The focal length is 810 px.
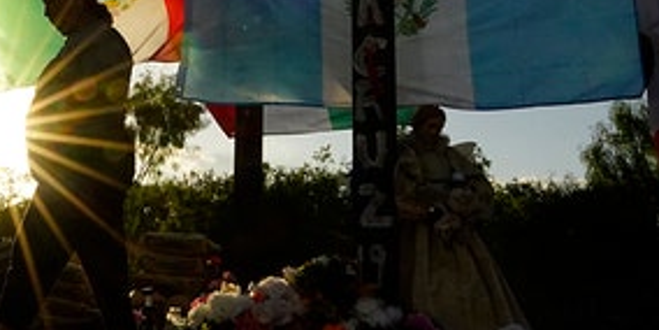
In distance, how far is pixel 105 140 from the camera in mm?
4019

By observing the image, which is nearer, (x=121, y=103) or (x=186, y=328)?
(x=121, y=103)

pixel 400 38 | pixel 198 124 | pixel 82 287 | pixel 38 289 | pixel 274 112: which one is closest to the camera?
pixel 38 289

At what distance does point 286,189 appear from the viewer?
60.4 ft

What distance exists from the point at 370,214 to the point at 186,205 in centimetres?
1615

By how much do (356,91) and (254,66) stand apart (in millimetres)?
913

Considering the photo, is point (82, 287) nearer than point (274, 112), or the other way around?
point (274, 112)

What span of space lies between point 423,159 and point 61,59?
214cm

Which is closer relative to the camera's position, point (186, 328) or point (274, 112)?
point (186, 328)

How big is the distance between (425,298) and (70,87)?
88.3 inches

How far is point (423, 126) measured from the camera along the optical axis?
4973 millimetres

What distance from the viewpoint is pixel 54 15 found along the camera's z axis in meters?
4.18

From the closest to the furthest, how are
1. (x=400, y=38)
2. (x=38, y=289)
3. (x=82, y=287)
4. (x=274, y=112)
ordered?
(x=38, y=289), (x=400, y=38), (x=274, y=112), (x=82, y=287)

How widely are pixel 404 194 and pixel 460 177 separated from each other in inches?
13.5

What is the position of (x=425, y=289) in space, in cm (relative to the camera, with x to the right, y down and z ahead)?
(52, 69, 465)

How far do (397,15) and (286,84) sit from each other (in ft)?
2.46

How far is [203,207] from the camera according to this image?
60.2ft

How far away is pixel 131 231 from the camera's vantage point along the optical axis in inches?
695

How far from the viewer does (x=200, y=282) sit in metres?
8.29

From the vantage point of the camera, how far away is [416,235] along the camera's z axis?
15.7 ft

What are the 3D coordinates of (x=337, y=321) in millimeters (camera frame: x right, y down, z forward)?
(29, 670, 3510)

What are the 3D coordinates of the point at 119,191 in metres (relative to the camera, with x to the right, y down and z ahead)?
(-1.08, 0.14, 4.07)

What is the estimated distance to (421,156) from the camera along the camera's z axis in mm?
4886
